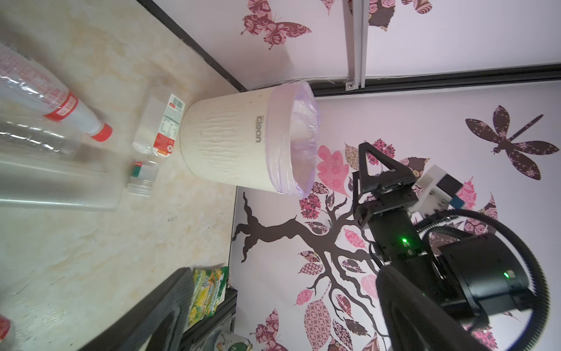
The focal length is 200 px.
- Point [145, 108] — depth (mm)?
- 407 mm
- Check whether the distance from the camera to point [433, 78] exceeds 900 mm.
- no
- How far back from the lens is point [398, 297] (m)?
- 0.079 m
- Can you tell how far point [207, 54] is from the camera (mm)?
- 585 mm
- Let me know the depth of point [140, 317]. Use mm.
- 63 mm
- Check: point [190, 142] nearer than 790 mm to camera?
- yes
